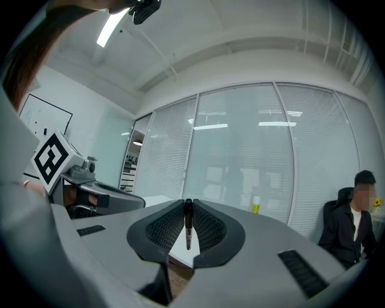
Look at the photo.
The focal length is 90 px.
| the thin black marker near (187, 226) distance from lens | 10.1 cm |
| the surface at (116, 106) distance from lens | 175.4 cm |
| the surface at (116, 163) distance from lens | 187.2 cm |
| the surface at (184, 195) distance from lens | 95.7 cm |
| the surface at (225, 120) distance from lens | 96.4 cm |
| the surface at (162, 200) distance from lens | 89.4 cm |
